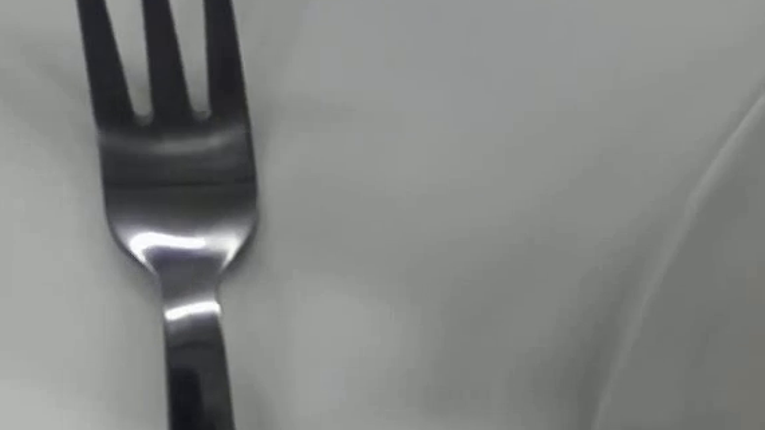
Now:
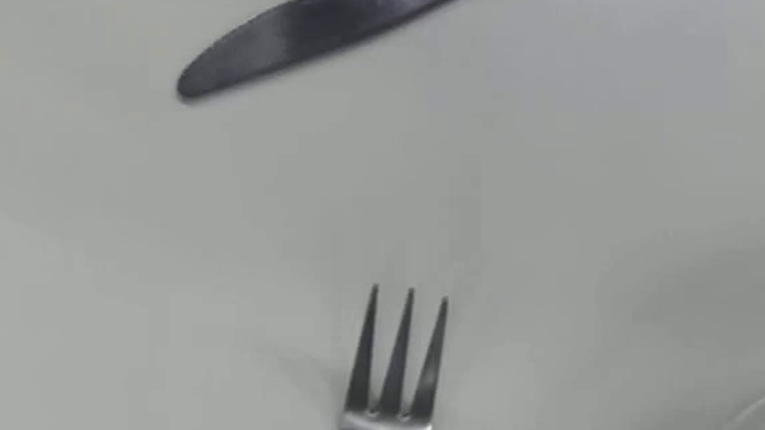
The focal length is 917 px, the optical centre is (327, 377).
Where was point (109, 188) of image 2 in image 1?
out of view
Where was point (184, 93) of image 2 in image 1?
out of view
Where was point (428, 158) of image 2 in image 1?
out of view
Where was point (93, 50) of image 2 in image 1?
out of view
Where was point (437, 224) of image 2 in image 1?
out of view
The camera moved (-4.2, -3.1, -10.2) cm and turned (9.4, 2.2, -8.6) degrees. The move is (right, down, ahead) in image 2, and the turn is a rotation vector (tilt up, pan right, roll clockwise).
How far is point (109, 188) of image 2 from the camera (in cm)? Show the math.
Match in image 1: out of view, so can't triangulate
Estimated depth: about 25.6 cm
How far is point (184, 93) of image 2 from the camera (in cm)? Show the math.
Match in image 1: out of view, so can't triangulate
Estimated depth: about 25.7 cm
